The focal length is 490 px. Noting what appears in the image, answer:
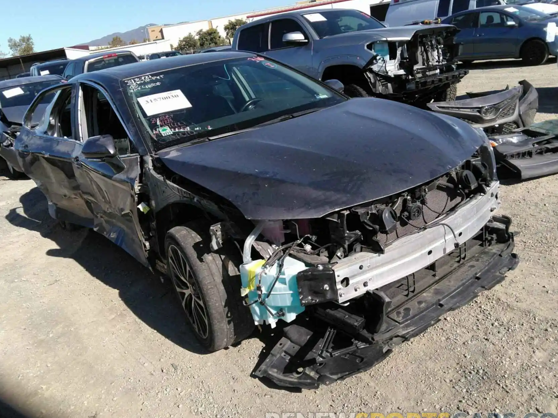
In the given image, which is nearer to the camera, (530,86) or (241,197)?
(241,197)

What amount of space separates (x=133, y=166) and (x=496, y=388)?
258cm

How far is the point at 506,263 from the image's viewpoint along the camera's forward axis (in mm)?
3162

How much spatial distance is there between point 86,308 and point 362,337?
8.33 ft

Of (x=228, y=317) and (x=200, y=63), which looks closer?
(x=228, y=317)

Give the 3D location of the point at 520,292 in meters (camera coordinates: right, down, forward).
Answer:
(1.63, 0.56, 3.31)

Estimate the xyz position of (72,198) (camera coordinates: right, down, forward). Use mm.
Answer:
(-1986, -106, 4680)

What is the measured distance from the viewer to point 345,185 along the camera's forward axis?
252 centimetres

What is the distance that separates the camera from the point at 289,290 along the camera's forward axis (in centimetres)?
251

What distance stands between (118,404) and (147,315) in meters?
0.96

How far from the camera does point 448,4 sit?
15.9 metres

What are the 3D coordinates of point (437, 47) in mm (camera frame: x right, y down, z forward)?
(2527, -2577, 7809)

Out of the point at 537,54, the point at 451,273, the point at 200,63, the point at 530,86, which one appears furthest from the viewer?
the point at 537,54

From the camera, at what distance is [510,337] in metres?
2.90

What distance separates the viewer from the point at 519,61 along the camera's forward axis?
1398cm

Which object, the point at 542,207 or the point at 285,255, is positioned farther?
the point at 542,207

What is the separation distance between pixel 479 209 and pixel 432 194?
0.31 m

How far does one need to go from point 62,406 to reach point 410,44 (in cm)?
666

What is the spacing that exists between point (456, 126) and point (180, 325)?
239 centimetres

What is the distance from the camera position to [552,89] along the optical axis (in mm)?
9325

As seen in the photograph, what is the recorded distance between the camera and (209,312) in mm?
2869

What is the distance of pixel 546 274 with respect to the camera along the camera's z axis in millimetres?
3460

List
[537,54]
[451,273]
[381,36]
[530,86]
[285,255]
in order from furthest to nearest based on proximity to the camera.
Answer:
1. [537,54]
2. [381,36]
3. [530,86]
4. [451,273]
5. [285,255]
